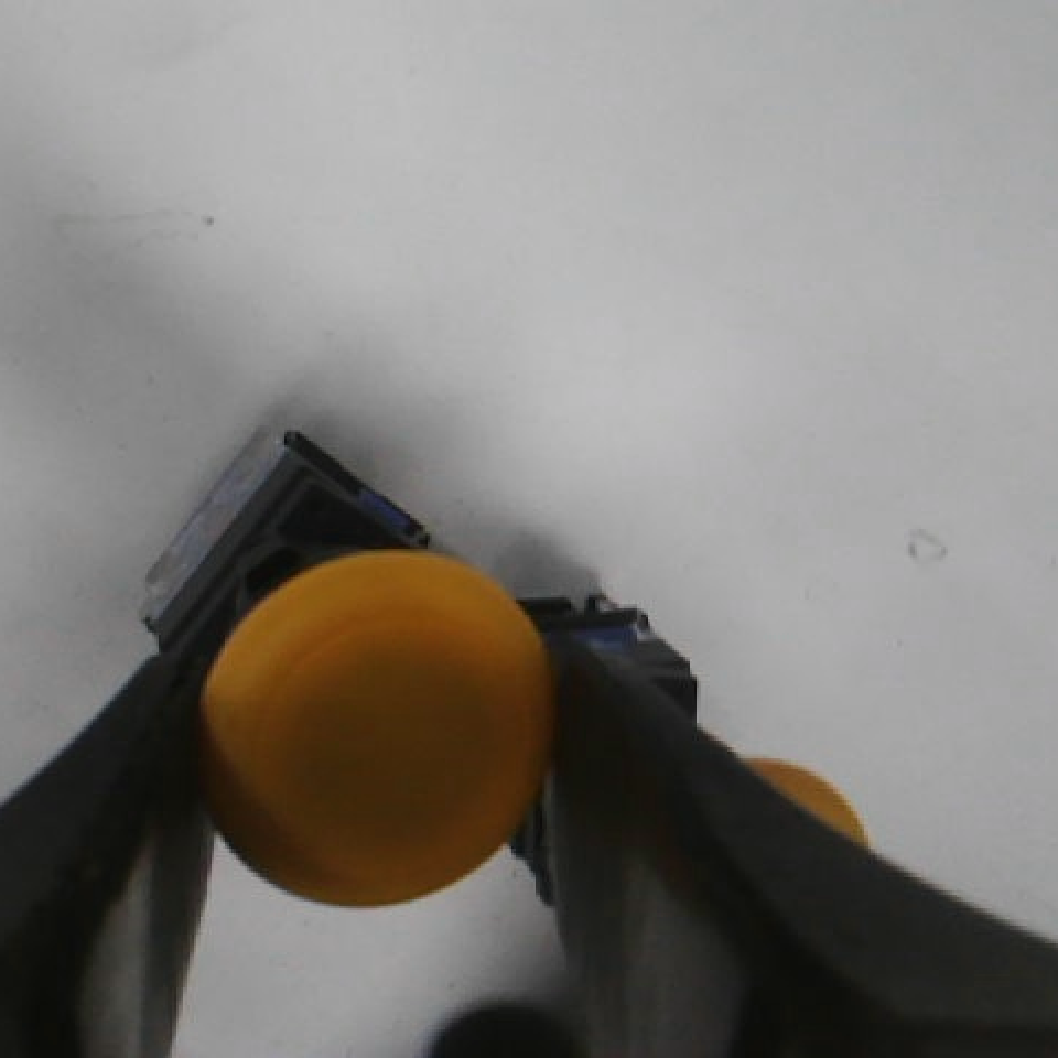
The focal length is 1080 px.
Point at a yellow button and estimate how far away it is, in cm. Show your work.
Position in the image: (378, 699)
Edge pixels: (378, 552), (378, 902)
Apparent size = 902 - 552 = 350 px
Real size ~ 3.7 cm
Depth = focal length * real size / apparent size = 1080 * 3.7 / 350 = 11.4 cm
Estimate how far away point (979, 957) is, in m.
0.064
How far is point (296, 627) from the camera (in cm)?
11.2
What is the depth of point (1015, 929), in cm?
6.8
